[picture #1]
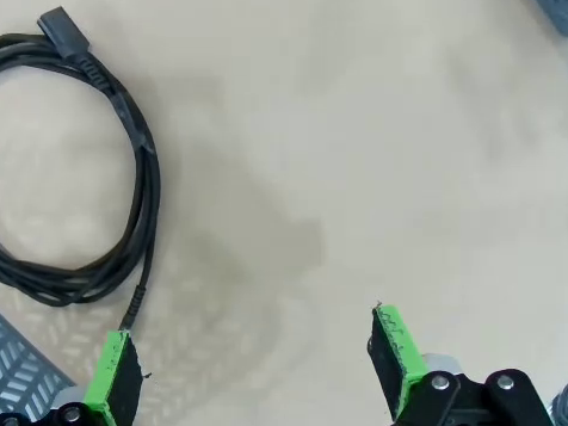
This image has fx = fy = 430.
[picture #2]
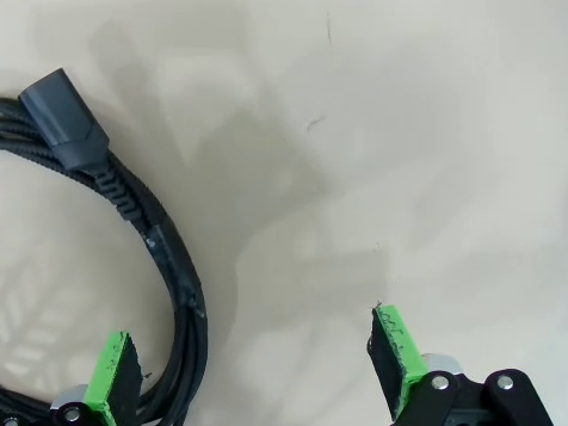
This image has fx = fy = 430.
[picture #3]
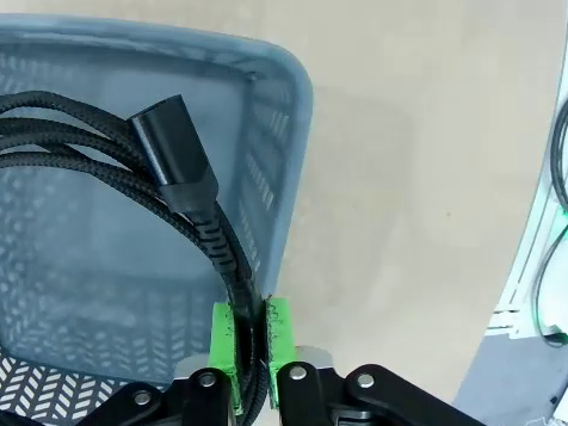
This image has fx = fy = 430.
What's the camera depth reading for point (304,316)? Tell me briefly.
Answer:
From the lens, point (304,316) is about 369 millimeters away.
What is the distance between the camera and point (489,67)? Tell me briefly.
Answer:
From the lens, point (489,67) is about 315 millimeters away.
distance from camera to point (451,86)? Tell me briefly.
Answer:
The range from the camera to point (451,86) is 316 millimeters.
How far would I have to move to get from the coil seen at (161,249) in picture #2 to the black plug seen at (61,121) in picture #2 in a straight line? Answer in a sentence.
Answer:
Measured point to point, the coil seen at (161,249) in picture #2 and the black plug seen at (61,121) in picture #2 are 56 millimeters apart.
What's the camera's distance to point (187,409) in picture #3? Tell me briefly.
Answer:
Point (187,409) in picture #3 sits 93 millimeters from the camera.
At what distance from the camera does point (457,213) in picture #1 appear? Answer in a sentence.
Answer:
The distance from the camera to point (457,213) in picture #1 is 278 millimeters.
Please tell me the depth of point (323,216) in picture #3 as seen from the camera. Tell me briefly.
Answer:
The camera depth at point (323,216) in picture #3 is 337 millimeters.
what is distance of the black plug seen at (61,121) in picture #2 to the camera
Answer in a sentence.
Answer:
The distance from the camera to the black plug seen at (61,121) in picture #2 comes out to 119 millimeters.
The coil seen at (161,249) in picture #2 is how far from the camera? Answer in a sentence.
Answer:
The camera sees the coil seen at (161,249) in picture #2 at a depth of 147 millimeters.
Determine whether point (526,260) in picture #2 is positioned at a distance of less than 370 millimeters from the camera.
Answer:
Yes.
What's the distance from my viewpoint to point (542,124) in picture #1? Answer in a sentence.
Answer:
The photo places point (542,124) in picture #1 at a depth of 274 millimeters.
